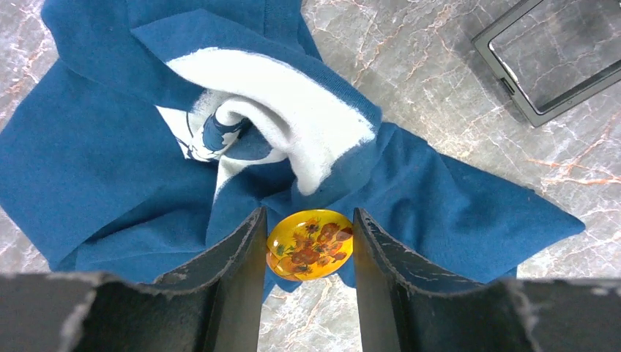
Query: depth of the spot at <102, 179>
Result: 20.1cm
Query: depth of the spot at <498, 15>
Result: 19.6cm
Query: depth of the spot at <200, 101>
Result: 19.7cm
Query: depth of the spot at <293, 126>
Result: 15.3cm
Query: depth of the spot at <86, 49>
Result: 17.3cm
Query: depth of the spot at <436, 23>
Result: 20.0cm
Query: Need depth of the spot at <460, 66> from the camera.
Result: 20.3cm
